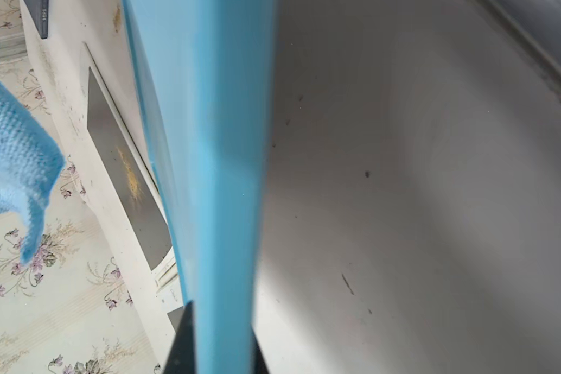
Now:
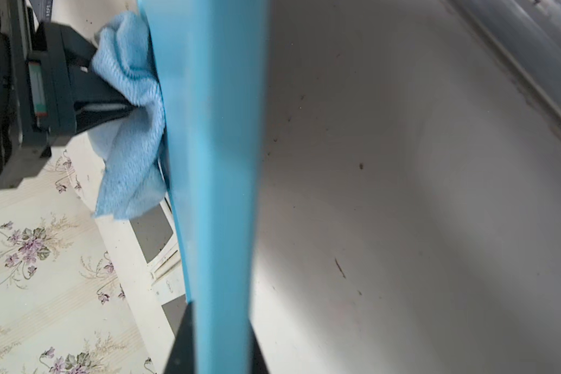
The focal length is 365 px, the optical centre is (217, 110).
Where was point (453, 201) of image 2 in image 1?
[473, 213]
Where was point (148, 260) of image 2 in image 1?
[152, 267]
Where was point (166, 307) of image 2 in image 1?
[171, 315]
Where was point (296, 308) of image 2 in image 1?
[302, 323]
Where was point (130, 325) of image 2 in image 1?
[138, 331]
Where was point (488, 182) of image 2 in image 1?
[514, 193]
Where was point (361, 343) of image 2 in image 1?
[372, 364]
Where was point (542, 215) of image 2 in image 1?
out of view
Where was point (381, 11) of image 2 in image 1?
[384, 0]
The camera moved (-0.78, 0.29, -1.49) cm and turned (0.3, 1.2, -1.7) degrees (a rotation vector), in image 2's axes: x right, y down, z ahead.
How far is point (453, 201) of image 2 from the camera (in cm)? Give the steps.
Match in image 1: (473, 213)
Lens distortion: small, but non-square pixels can throw off triangulation
Depth ≈ 13.3 cm
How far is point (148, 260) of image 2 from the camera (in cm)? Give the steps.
Match in image 1: (152, 267)
Lens distortion: small, but non-square pixels can throw off triangulation
Depth ≈ 46.8 cm
